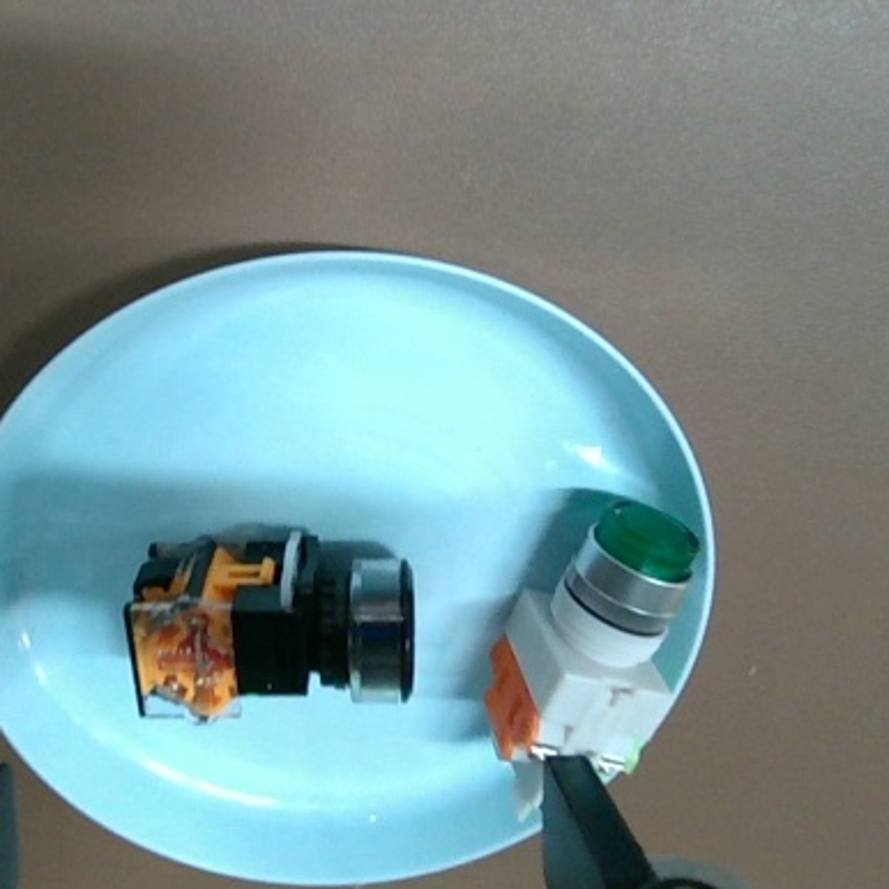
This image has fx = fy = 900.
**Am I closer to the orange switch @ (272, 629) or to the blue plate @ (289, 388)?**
the orange switch

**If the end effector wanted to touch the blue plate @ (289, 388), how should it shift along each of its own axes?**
left: 0.2 cm, up: 7.0 cm, forward: 5.2 cm

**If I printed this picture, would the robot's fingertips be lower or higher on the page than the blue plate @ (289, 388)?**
lower

